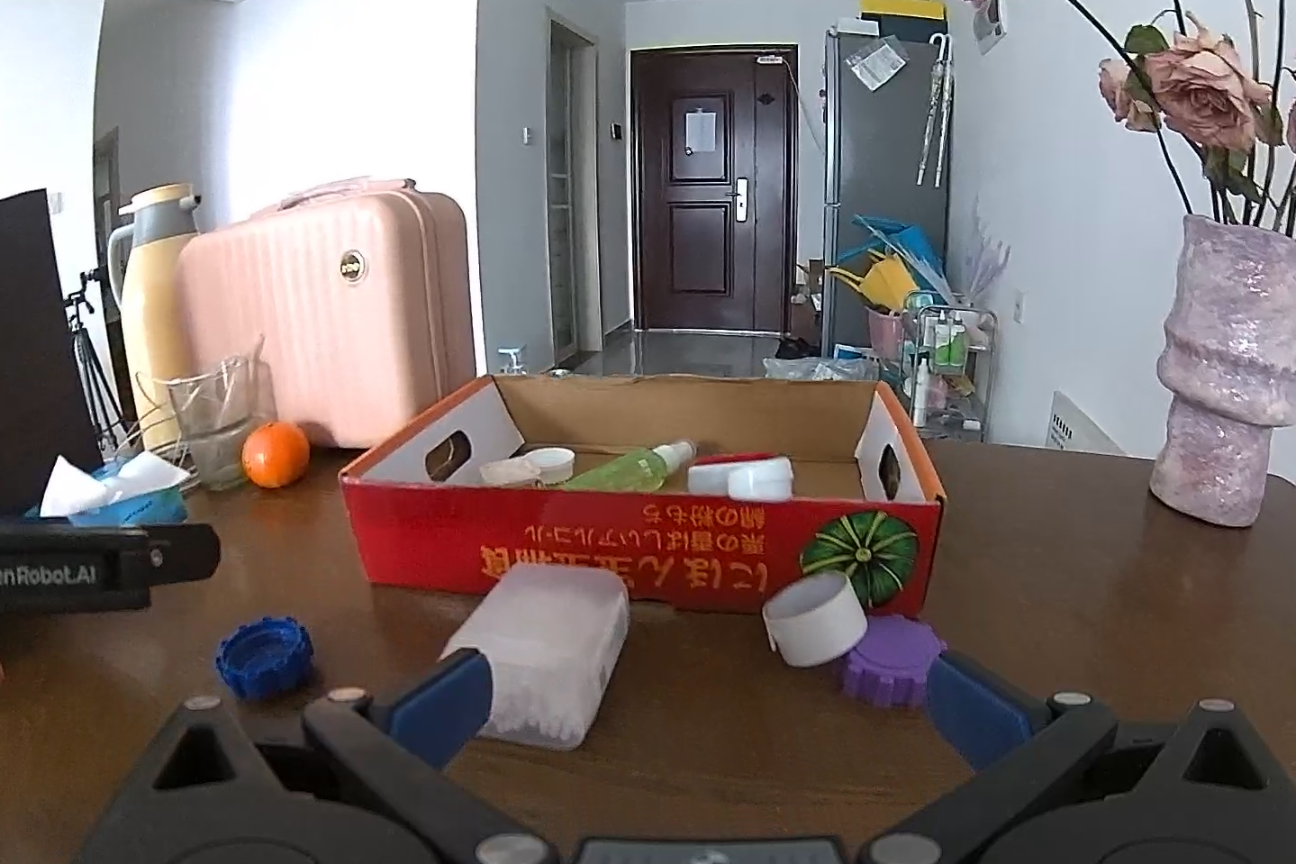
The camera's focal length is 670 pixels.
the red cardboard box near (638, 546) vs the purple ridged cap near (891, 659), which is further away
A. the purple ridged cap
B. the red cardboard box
B
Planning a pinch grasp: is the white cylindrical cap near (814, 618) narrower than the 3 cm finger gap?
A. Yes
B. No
B
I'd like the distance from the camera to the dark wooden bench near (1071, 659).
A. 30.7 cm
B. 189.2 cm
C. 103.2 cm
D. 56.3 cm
A
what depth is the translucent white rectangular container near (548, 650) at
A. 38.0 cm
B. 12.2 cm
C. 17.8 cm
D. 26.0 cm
D
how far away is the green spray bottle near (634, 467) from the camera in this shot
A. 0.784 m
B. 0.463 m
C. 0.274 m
B
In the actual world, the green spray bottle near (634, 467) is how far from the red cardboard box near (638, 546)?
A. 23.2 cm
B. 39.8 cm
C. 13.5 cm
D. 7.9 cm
C
